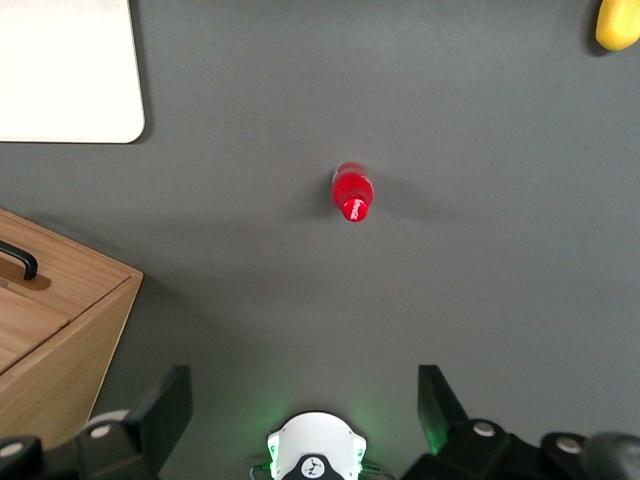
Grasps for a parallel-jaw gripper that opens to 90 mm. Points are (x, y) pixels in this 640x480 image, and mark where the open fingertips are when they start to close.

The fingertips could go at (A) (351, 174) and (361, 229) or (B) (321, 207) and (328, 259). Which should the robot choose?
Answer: A

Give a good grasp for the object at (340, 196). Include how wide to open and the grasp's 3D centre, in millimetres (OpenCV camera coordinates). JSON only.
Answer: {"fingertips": [[325, 199], [383, 200]], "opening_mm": 65, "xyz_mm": [34, -46, 436]}

